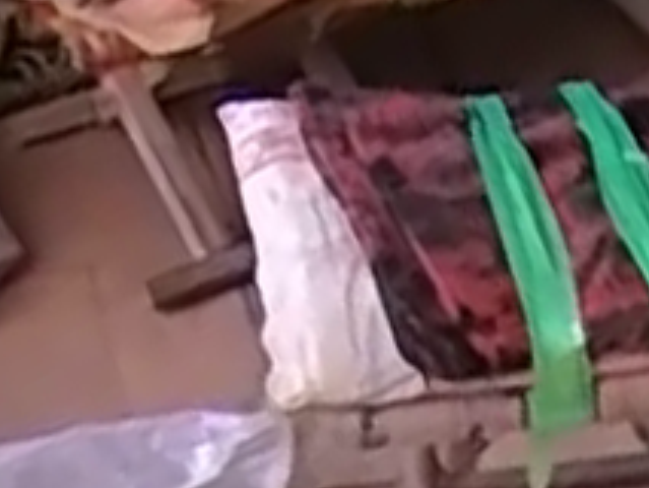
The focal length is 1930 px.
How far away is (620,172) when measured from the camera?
1.064 metres

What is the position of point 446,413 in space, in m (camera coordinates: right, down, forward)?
(0.060, 0.083, 0.956)

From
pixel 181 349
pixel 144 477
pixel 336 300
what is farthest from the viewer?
pixel 181 349

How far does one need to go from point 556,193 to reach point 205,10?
0.470 m

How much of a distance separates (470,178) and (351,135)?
0.070m

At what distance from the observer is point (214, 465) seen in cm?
127.0

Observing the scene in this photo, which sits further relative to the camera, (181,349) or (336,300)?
(181,349)

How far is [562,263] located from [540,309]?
0.038 m

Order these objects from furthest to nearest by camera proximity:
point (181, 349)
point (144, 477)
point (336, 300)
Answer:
point (181, 349) > point (144, 477) > point (336, 300)

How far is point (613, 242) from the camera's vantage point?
100.9 centimetres

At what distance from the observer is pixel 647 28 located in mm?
1846

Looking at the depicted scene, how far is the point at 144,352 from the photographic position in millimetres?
1521

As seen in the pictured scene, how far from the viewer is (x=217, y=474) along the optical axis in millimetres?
1256

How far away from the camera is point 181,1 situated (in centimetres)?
144.2

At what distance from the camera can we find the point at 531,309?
978 millimetres

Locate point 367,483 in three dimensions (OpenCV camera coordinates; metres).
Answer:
(0.029, 0.163, 1.318)

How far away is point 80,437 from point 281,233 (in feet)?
1.013

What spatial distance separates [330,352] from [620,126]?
0.237 m

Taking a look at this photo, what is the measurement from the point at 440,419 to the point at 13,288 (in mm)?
647

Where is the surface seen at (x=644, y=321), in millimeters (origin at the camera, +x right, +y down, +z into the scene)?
(160, 39, 972)

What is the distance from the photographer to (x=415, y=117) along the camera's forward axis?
109.2 centimetres
